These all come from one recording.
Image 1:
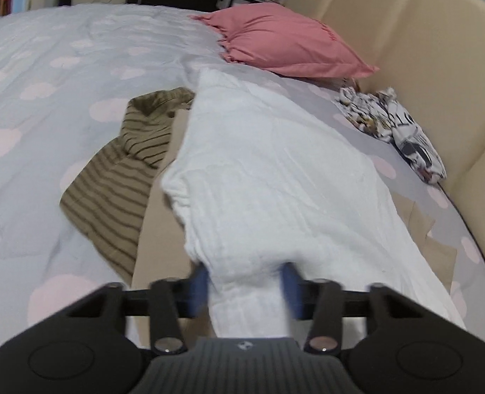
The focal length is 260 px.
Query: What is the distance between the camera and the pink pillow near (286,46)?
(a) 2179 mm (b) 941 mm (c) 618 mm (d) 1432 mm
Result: (c)
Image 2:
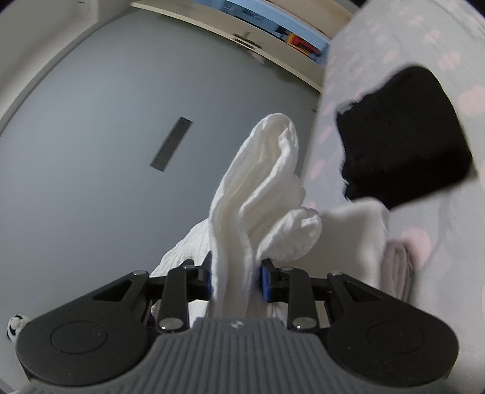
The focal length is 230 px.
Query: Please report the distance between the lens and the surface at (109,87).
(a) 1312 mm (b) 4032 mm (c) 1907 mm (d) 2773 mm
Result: (a)
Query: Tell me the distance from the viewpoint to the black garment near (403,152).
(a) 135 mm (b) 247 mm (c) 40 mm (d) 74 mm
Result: (b)
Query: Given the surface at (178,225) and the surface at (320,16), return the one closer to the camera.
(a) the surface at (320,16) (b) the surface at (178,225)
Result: (b)
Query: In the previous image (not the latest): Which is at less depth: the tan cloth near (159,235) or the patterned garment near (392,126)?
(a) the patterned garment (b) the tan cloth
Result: (b)
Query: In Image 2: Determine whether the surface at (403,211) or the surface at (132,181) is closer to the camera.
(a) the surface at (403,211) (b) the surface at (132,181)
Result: (a)
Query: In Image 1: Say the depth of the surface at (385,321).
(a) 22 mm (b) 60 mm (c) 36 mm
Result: (b)
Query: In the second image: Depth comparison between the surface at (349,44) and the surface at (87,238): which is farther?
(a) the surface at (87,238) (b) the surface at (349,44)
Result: (a)
